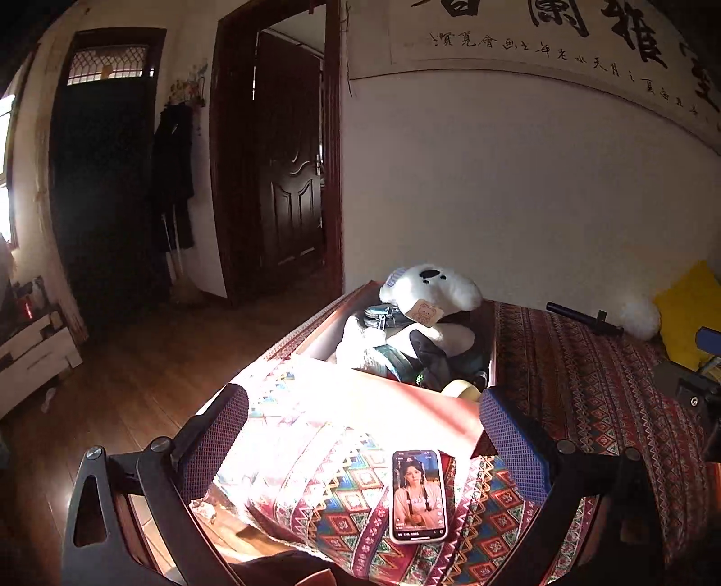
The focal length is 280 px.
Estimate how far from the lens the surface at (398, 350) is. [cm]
40.4 cm
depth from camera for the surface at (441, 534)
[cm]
22.5 cm
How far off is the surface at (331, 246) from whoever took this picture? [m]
1.118 m
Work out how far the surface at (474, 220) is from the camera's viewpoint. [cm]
78.2 cm
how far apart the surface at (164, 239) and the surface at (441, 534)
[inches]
81.7 in
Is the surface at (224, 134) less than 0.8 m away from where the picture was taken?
no
